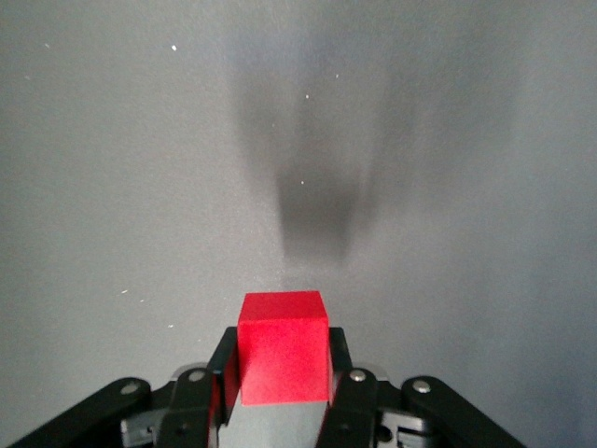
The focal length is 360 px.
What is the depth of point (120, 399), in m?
0.104
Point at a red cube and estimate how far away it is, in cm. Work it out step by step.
Location: (283, 326)
Endpoints: (281, 292), (286, 402)
Span in pixels = sqrt((286 - 281)**2 + (402 - 292)**2) = 110 px
True span ~ 4.5 cm
Distance from the camera = focal length * true span / span in pixels = 360 * 4.5 / 110 = 14.7 cm
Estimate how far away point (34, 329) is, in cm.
23.7
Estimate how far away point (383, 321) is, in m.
0.227
